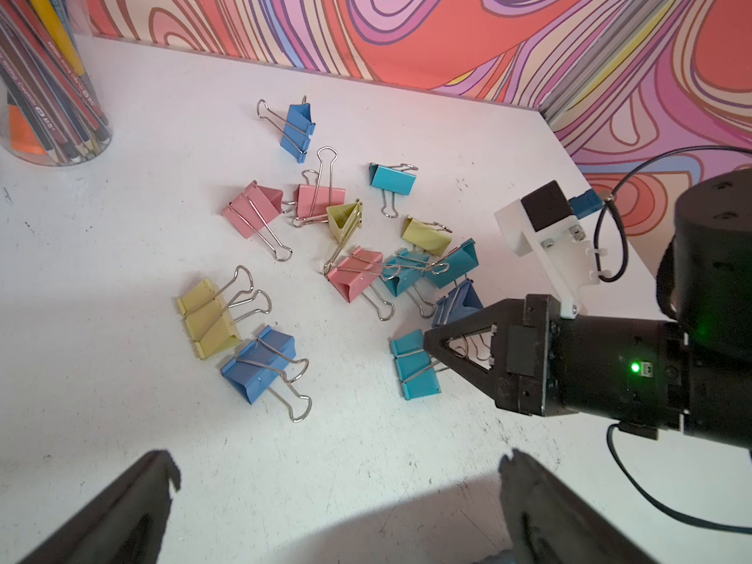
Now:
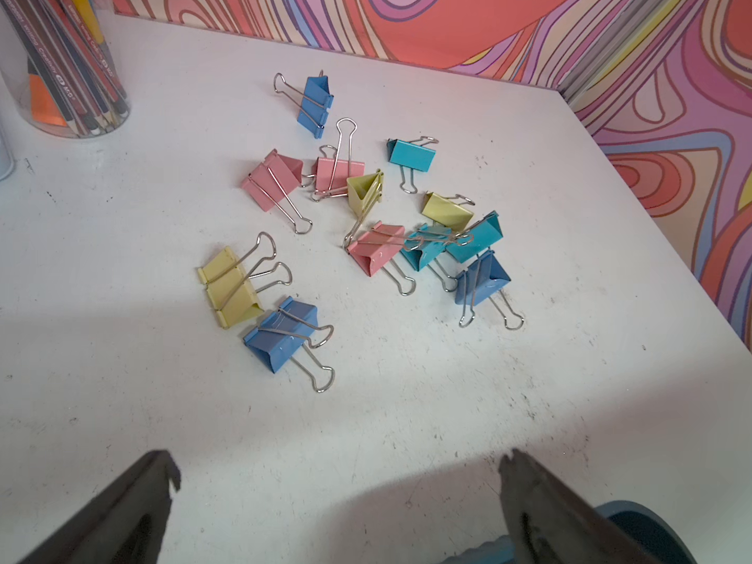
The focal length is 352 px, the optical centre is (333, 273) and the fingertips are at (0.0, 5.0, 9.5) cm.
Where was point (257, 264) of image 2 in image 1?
[234, 297]
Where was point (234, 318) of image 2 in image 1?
[212, 349]
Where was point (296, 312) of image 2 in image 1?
[273, 343]
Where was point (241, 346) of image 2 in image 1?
[218, 376]
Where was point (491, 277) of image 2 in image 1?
[464, 304]
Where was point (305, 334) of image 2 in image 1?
[280, 368]
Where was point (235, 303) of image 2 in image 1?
[213, 334]
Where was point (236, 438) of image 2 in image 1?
[212, 471]
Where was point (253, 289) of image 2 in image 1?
[231, 320]
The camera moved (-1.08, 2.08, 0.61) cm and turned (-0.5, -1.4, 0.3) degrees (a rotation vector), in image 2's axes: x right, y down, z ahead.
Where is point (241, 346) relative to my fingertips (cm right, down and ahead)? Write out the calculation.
Match in image 1: (218, 376)
Lens distortion: small
Without the rotation = (218, 376) rotated by (0.5, 1.4, -0.3) degrees = (228, 372)
Disparity in y = 372 − 346 = 26 px
Pixels from centre = 372 − 273 = 99 px
Depth = (focal length × move down − pixels from centre × move ahead) ÷ disparity = (352 × 2.08 − 99 × 0.61) ÷ 26 = (732.16 − 60.39) ÷ 26 = 671.77 ÷ 26 = 25.8 cm
Right of the camera ≈ -6.7 cm
Down from the camera ≈ 5.0 cm
From the fingertips = (right, down, depth) − fingertips = (-6.7, 5.0, 25.8) − (0.0, 5.0, 9.5) = (-6.7, 0.0, 16.3) cm
Between the fingers? no
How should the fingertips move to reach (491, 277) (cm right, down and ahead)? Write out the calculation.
Match in image 1: (464, 304)
Lens distortion: small
Without the rotation = (464, 304) rotated by (0.5, 1.4, -0.3) degrees = (474, 300)
Disparity in y = 300 − 277 = 23 px
Pixels from centre = 300 − 273 = 27 px
Depth = (focal length × move down − pixels from centre × move ahead) ÷ disparity = (352 × 2.08 − 27 × 0.61) ÷ 23 = (732.16 − 16.47) ÷ 23 = 715.69 ÷ 23 = 31.1 cm
Right of the camera = (x − centre x) × depth ÷ focal length = (491 − 333) × 31.1 ÷ 352 = 14.0 cm
Down from the camera = (y − centre y) × depth ÷ focal length = (277 − 273) × 31.1 ÷ 352 = 0.4 cm
From the fingertips = (right, down, depth) − fingertips = (14.0, 0.4, 31.1) − (0.0, 5.0, 9.5) = (14.0, -4.6, 21.6) cm
Between the fingers? no
